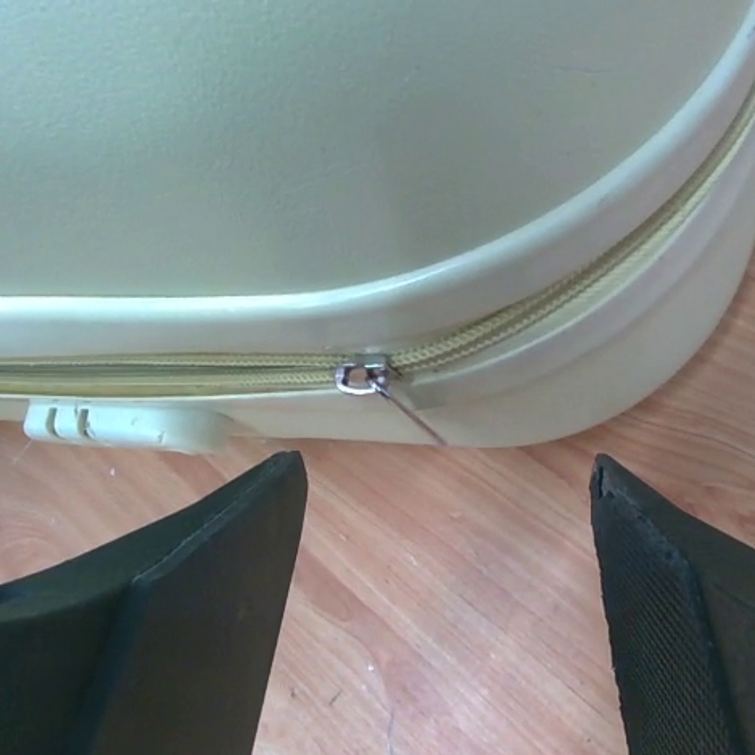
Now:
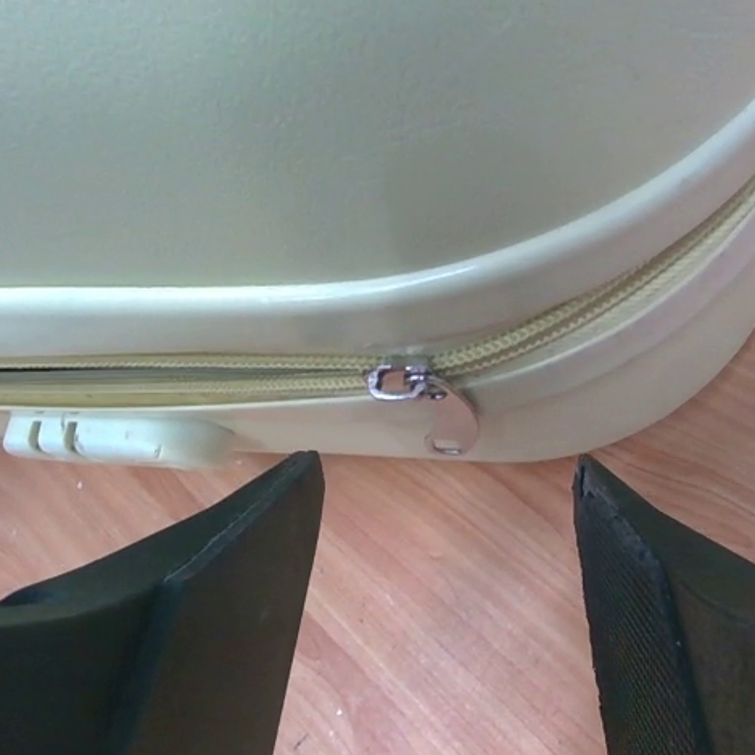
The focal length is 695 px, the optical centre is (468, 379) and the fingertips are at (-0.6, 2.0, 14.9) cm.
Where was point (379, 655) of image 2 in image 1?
[405, 613]
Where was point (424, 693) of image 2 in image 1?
[450, 645]
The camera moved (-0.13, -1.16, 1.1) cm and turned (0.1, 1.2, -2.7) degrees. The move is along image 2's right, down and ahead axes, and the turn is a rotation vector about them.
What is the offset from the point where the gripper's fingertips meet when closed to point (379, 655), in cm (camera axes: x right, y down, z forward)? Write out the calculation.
Match in image 1: (405, 613)
Lens distortion: small
With the camera's turn undone = (405, 613) rotated by (-0.1, -1.2, 2.7) degrees = (379, 611)
Parallax in y = 611 - 655 = -44 px
Pixels from centre = 611 - 379 = 232 px
Depth = (focal length * move down - pixels from centre * move ahead) / parallax = (695 * (-1.16) - 232 * 1.1) / (-44) = (-806.2 - 255.2) / (-44) = -1061.4 / (-44) = 24.1 cm
Right of the camera = (x - centre x) * depth / focal length = (379 - 468) * 24.1 / 695 = -3.1 cm
Down from the camera = (y - centre y) * depth / focal length = (655 - 379) * 24.1 / 695 = 9.6 cm
Offset = (right, down, depth) - fingertips = (-3.1, 9.6, 24.1) - (-0.6, 2.0, 14.9) = (-2.5, 7.6, 9.2) cm
If I closed now, would that point be between the fingertips? no
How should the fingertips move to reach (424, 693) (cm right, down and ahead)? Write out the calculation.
Match in image 1: (450, 645)
Lens distortion: small
With the camera's turn undone = (450, 645) rotated by (-0.1, -1.2, 2.7) degrees = (423, 645)
Parallax in y = 645 - 693 = -48 px
Pixels from centre = 645 - 379 = 266 px
Depth = (focal length * move down - pixels from centre * move ahead) / parallax = (695 * (-1.16) - 266 * 1.1) / (-48) = (-806.2 - 292.6) / (-48) = -1098.8 / (-48) = 22.9 cm
Right of the camera = (x - centre x) * depth / focal length = (424 - 468) * 22.9 / 695 = -1.4 cm
Down from the camera = (y - centre y) * depth / focal length = (693 - 379) * 22.9 / 695 = 10.3 cm
Offset = (right, down, depth) - fingertips = (-1.4, 10.3, 22.9) - (-0.6, 2.0, 14.9) = (-0.8, 8.3, 8.0) cm
If I closed now, would that point be between the fingertips? no
